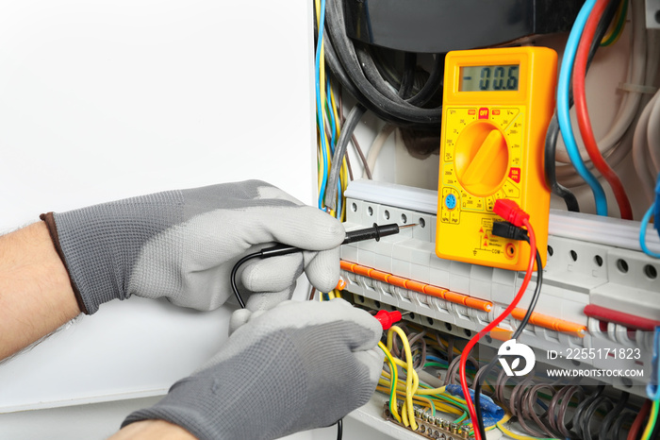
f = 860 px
teleop here, will the yellow digital multimeter fit between the pads at 10 centimetres open?
A. No B. Yes
-> B.
Need depth of the black test lead at column 290, row 249 from the camera.
A. 52.3 centimetres B. 24.7 centimetres
-> A.
What's the z-distance of the yellow digital multimeter from the camera?
A. 178.0 centimetres B. 49.8 centimetres C. 94.2 centimetres
-> B.
The yellow digital multimeter, length end to end?
A. 22.2 centimetres B. 12.5 centimetres
-> B.
Give me the range from the camera to the gray work glove at column 194, row 245.
A. 92.3 centimetres B. 28.9 centimetres C. 51.6 centimetres D. 164.9 centimetres
-> C.
